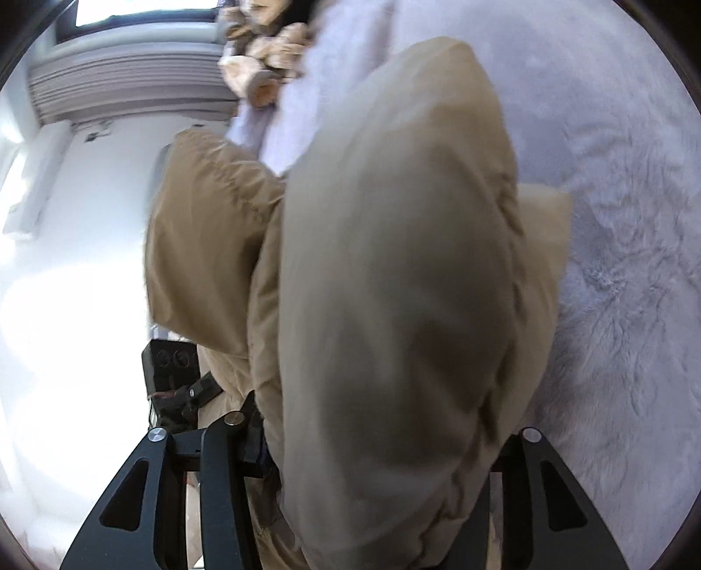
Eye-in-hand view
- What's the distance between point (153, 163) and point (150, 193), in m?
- 0.26 meters
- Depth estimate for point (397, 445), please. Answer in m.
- 0.05 meters
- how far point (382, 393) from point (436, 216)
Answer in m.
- 0.04 meters
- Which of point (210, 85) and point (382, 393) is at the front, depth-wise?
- point (382, 393)
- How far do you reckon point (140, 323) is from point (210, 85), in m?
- 1.71 meters
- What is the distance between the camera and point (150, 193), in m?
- 1.38 meters
